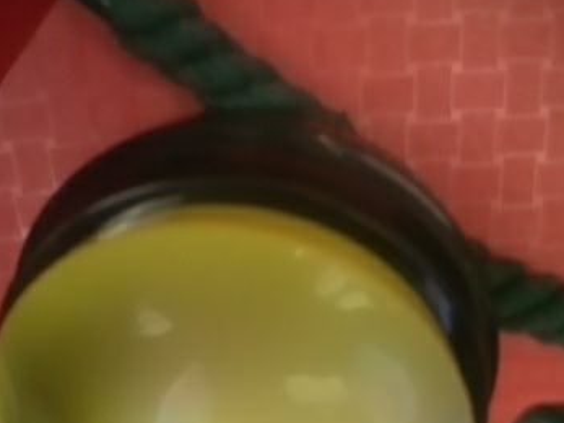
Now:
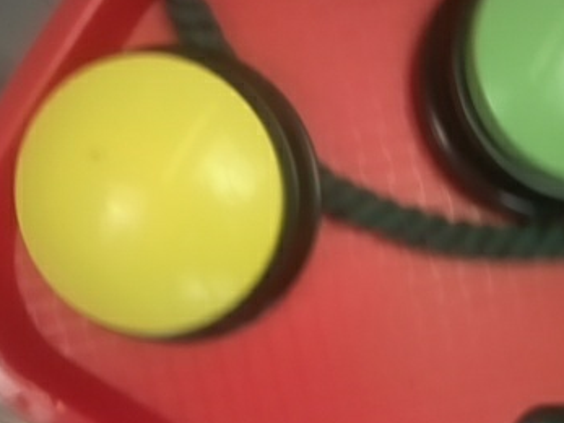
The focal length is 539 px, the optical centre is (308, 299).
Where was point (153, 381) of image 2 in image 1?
out of view
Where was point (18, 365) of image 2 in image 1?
out of view
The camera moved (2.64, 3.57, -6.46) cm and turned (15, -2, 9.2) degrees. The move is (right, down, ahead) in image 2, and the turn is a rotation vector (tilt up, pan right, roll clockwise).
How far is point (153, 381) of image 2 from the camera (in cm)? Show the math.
Same point in image 1: out of view, so can't triangulate
Estimated depth ~ 16.5 cm
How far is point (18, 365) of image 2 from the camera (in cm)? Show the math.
Same point in image 1: out of view, so can't triangulate
Estimated depth ~ 14.9 cm
